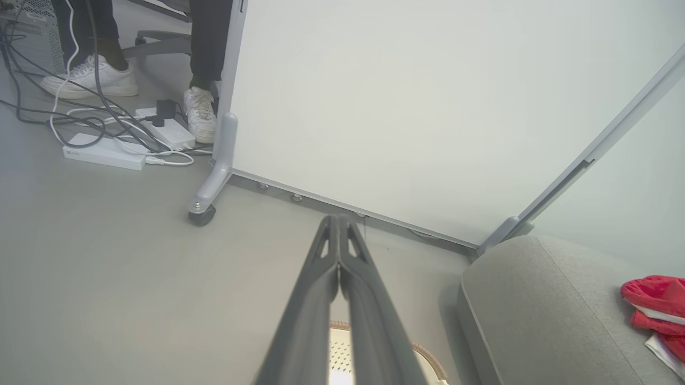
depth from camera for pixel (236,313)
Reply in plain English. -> Around 0.555 meters.
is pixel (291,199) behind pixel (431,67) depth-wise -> yes
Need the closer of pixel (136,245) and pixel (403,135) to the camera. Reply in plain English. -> Pixel (136,245), by the look of it.
